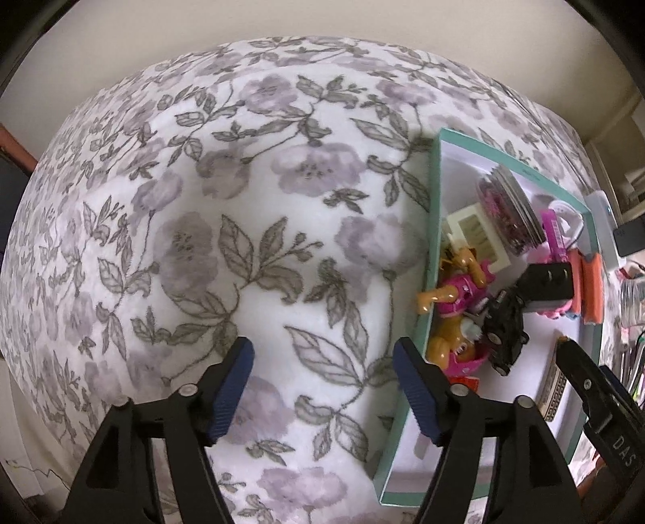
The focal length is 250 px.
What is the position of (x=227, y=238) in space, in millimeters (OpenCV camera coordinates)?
(-73, -30, 181)

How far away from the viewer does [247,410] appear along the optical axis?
0.154 meters

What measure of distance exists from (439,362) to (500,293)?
5.4 centimetres

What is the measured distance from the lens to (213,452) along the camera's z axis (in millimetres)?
145

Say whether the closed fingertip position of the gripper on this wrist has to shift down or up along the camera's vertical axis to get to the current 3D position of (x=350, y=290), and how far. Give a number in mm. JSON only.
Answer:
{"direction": "up", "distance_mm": 25}

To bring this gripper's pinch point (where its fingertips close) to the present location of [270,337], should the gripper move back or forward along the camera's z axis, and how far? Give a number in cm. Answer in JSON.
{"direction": "forward", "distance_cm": 3.5}

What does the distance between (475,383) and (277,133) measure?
0.262 metres

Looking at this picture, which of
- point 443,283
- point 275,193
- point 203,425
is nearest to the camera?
point 203,425

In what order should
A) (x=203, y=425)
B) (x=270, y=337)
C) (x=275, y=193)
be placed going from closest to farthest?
(x=203, y=425), (x=270, y=337), (x=275, y=193)

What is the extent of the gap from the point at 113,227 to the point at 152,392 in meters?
0.172

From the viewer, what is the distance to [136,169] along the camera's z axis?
20.1 cm

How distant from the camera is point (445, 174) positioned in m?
0.188

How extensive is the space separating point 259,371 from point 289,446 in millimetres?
61

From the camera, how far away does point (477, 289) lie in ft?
0.419

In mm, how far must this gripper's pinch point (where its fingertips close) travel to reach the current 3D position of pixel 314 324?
37

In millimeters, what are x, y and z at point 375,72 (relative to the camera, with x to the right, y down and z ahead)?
(66, -251, 223)

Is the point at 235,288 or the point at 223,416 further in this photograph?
the point at 235,288

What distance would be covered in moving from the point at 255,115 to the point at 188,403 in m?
0.255

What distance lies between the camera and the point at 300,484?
0.458 feet

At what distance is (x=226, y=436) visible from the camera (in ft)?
0.489

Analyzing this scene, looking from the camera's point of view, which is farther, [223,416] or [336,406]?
[336,406]

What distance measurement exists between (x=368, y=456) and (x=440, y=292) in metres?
0.128

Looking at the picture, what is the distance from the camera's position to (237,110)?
0.213 meters

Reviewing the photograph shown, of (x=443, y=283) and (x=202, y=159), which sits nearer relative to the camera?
(x=443, y=283)

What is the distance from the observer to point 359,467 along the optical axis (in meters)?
0.143

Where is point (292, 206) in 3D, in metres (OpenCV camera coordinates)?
(-0.022, -0.055, 0.186)

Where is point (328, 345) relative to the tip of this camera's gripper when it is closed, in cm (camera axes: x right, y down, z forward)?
(0.5, 1.2, 3.3)
